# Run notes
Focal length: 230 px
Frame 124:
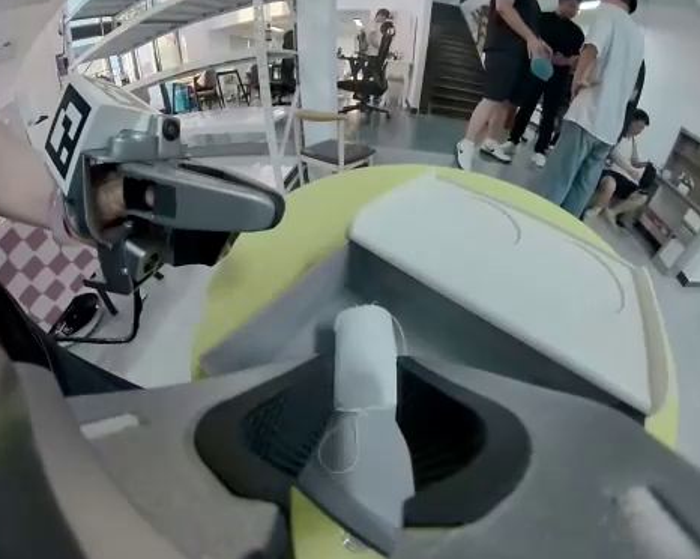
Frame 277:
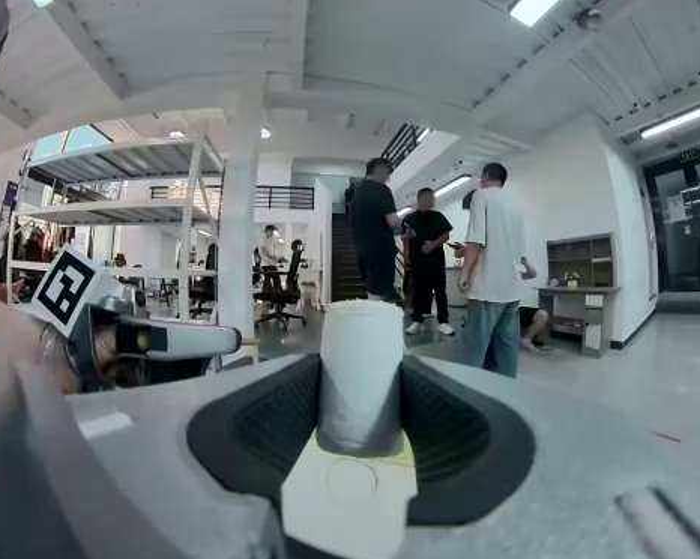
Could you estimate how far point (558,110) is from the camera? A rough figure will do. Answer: 1.68 m
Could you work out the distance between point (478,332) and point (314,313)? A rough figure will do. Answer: 2.84 m
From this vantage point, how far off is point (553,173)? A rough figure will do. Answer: 2.18 m
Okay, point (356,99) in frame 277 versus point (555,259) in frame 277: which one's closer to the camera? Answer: point (356,99) in frame 277
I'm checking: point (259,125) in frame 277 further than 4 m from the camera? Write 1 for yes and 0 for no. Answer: 0
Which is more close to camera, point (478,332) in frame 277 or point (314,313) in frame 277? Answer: point (478,332) in frame 277
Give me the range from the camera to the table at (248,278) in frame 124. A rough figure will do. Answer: 0.25 m
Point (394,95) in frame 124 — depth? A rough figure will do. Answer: 3.19 m
